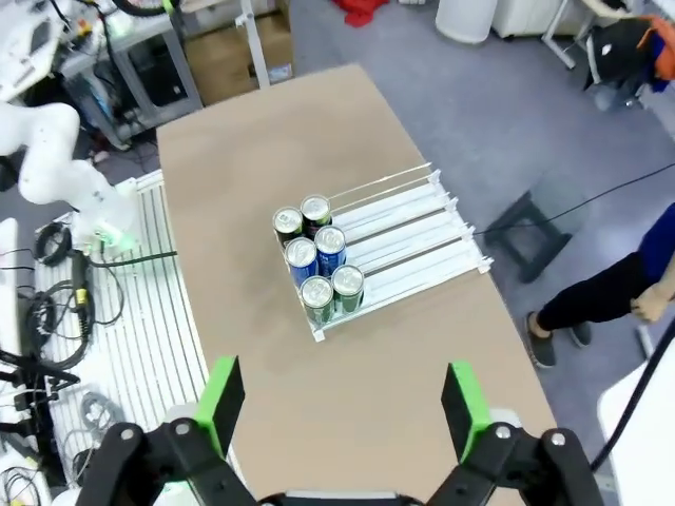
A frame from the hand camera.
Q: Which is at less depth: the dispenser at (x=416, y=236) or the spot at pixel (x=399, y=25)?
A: dispenser at (x=416, y=236)
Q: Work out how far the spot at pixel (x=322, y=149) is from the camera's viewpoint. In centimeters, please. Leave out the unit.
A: 87.2
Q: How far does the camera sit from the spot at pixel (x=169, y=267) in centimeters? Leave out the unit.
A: 91.3
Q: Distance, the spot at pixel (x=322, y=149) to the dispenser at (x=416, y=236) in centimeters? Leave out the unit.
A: 30.8
